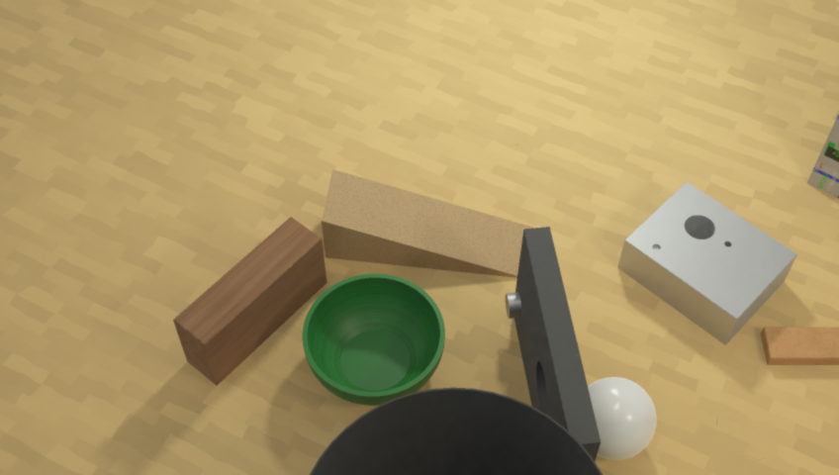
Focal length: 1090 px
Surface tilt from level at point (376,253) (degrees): 90°
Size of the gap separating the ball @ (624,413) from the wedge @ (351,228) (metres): 0.139 m
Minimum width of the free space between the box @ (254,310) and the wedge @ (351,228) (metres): 0.020 m
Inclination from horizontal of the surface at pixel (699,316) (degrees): 90°
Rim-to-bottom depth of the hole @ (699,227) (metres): 0.028 m
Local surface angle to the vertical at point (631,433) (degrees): 39°
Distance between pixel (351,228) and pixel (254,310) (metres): 0.121 m
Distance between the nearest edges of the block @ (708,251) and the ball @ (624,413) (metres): 0.109 m
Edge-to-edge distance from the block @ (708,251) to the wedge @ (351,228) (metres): 0.081 m
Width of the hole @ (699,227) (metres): 0.028 m
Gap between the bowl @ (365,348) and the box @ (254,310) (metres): 0.029 m
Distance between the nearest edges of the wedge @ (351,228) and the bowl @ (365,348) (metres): 0.045 m
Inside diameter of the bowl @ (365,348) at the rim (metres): 0.112 m
